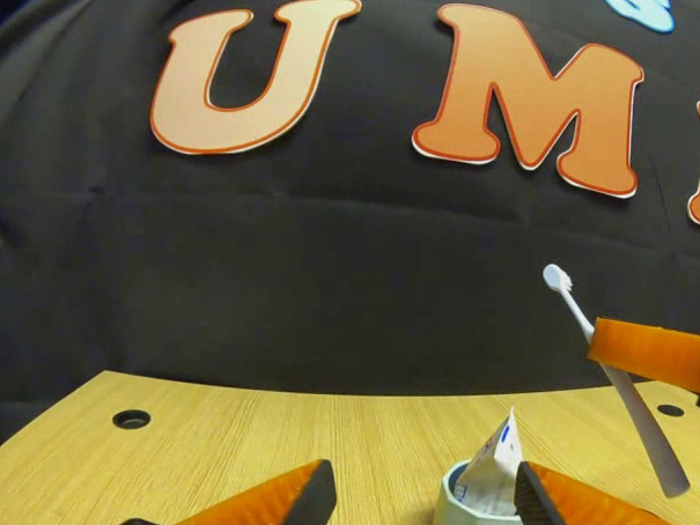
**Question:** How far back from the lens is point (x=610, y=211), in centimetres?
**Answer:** 49.2 centimetres

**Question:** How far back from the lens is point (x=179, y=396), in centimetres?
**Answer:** 49.8 centimetres

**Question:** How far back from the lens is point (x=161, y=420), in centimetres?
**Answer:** 41.7 centimetres

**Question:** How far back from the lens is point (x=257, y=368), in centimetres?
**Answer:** 55.4 centimetres

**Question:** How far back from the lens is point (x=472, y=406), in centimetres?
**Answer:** 51.7 centimetres

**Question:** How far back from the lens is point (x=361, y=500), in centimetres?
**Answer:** 30.1 centimetres

